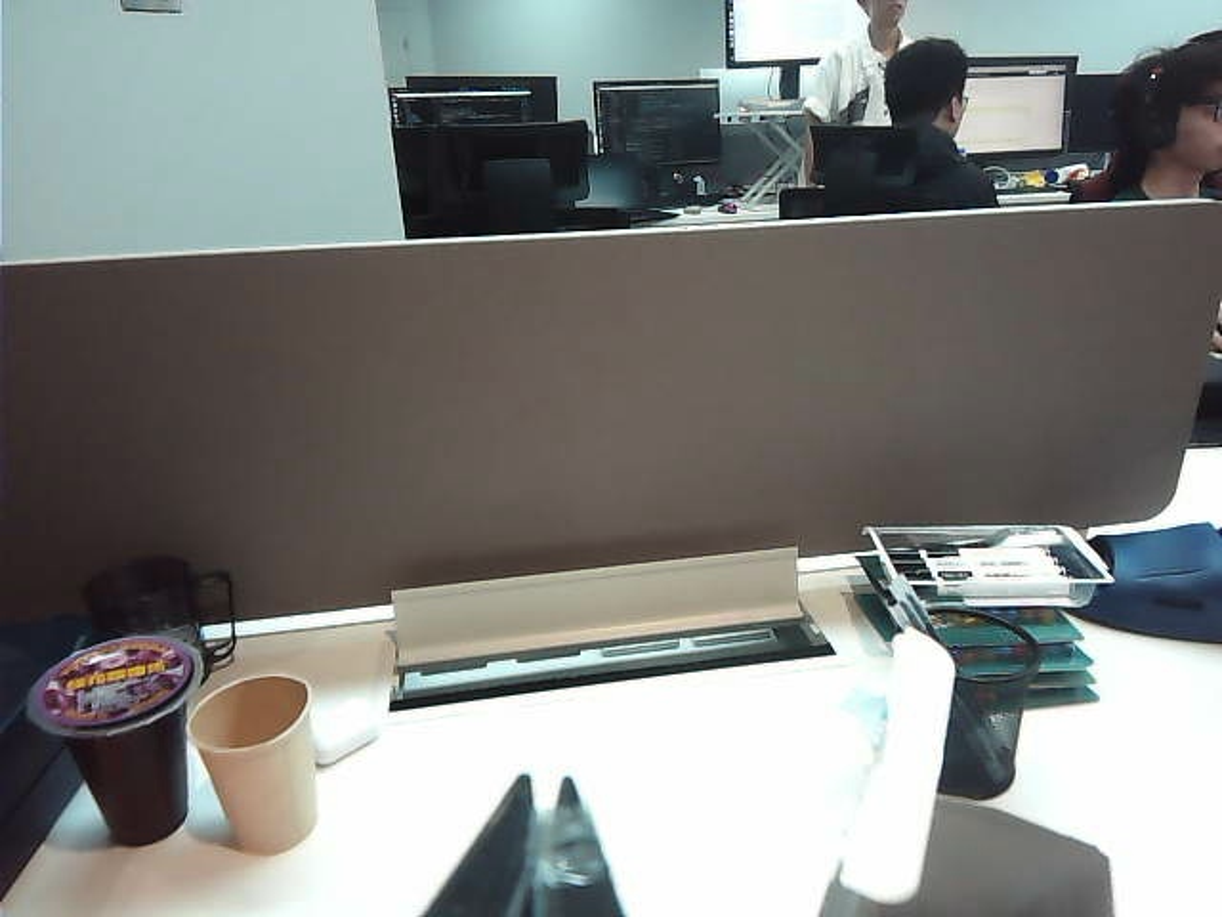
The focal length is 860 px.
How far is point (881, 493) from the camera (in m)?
0.83
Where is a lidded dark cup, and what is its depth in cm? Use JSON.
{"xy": [125, 734], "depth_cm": 51.2}
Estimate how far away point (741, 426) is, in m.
0.78
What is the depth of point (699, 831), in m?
0.56
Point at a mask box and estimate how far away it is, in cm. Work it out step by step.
Pixel: (896, 767)
Edge pixels: (877, 761), (941, 777)
Apparent span = sqrt((941 - 877)^2 + (777 - 761)^2) = 66 px
True span: about 2.0 cm
Distance = focal length * true span / apparent span = 860 * 2.0 / 66 = 26.1 cm
